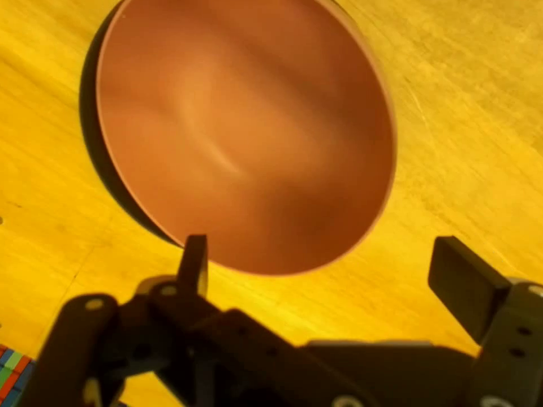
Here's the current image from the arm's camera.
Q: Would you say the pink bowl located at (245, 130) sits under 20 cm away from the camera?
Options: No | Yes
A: No
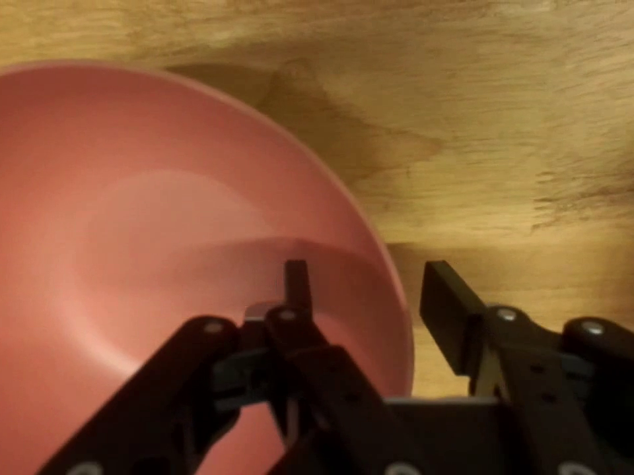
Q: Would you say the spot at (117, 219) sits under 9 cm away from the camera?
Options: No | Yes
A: No
